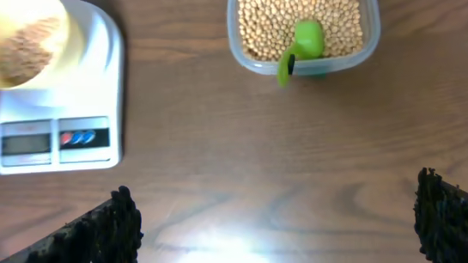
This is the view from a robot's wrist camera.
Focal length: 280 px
### Figure out whether the yellow bowl seen at (27,5) lies left or right of the hand.
A: right
B: left
B

### Does aligning the hand with the scale seen at (59,122) involve moving right?
A: No
B: Yes
A

### How far forward, along the gripper's axis, is the yellow bowl seen at (27,5) from the tips of the jaws?
A: 268 mm
B: 136 mm
C: 527 mm
A

### In the gripper's camera frame: up or down to point at the yellow bowl seen at (27,5)?
A: up
B: down
A

### Distance the end effector must still advance to come level with the scale seen at (59,122)?
A: 369 mm
B: 228 mm
B

